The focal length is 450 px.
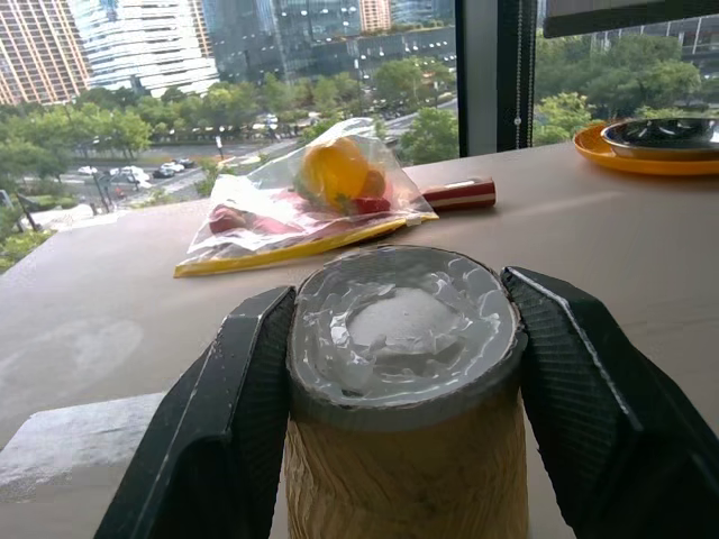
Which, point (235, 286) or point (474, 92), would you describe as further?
point (474, 92)

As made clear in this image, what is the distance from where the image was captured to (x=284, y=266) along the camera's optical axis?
0.38 meters

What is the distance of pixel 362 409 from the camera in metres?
0.07

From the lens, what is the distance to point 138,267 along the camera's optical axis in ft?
1.36

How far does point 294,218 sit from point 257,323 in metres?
0.34

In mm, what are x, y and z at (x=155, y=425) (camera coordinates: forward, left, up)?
(62, 28, -21)

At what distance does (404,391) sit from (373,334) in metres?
0.02

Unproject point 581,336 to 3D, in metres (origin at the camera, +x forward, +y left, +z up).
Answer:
(0.068, -0.034, -0.010)

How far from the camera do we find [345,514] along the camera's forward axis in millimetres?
86

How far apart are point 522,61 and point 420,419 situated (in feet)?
2.81

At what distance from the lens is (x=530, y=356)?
0.277ft

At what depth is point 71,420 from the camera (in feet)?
0.77

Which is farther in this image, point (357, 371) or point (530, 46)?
point (530, 46)

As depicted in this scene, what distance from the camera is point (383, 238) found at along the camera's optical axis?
39.3 cm

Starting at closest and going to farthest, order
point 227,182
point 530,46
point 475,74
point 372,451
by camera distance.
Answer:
point 372,451 < point 227,182 < point 530,46 < point 475,74

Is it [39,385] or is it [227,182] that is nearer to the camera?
[39,385]

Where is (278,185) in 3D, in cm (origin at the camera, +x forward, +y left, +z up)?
(46.3, 8.5, 8.9)

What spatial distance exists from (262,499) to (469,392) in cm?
3.7

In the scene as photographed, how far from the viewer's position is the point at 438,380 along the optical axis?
0.08 meters

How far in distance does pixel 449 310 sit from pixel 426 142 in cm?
115.5

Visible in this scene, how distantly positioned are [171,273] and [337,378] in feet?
1.17

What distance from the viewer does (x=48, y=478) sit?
20.1 cm

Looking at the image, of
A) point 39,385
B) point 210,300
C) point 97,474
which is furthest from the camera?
point 210,300
